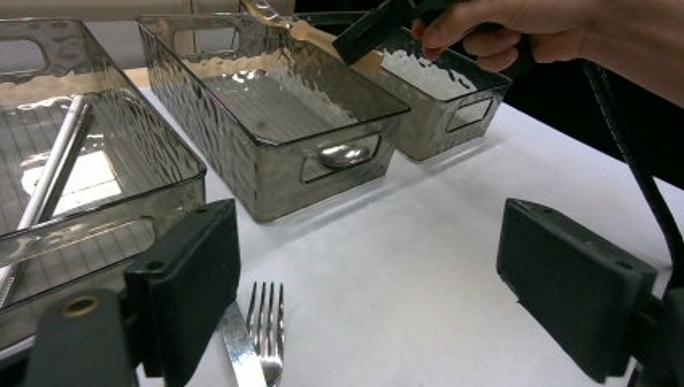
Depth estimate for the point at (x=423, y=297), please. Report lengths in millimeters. In camera coordinates, the point at (x=423, y=297) has a depth of 257 mm.
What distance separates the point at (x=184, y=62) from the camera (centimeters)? The point at (x=184, y=62) appears at a camera distance of 41.6 cm.
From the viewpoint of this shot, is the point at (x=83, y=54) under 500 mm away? Yes
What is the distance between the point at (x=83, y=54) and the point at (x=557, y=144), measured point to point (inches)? The straight-line distance between the point at (x=83, y=54) and the point at (x=557, y=144) is 22.9 in.
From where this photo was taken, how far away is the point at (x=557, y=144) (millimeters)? The camera is separated from the point at (x=557, y=144) by 491 mm.
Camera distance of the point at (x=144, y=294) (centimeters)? The camera sees the point at (x=144, y=294) at a depth of 6.1 cm.
